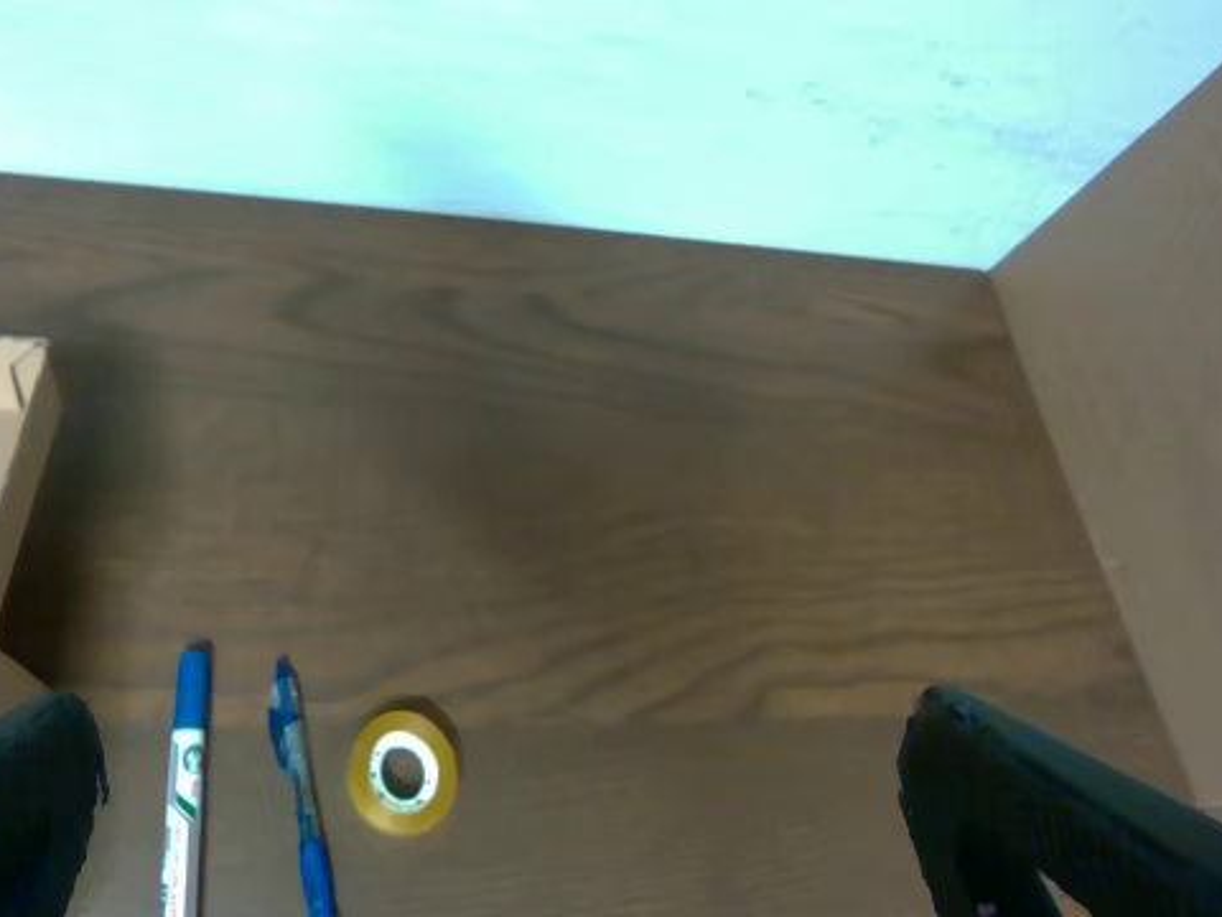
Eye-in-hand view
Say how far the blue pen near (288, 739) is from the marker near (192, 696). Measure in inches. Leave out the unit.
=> 2.1
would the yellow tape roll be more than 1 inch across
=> yep
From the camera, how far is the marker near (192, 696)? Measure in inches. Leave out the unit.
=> 16.0
